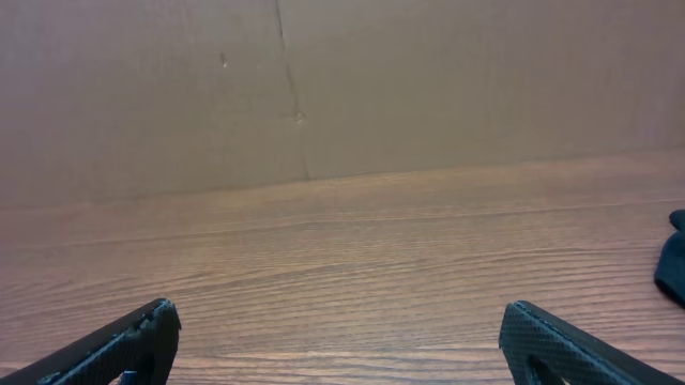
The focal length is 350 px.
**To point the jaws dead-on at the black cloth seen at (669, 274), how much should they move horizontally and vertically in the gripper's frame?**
30.7 cm to the right and 13.3 cm down.

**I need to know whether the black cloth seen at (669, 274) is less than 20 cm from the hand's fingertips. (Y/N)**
N.

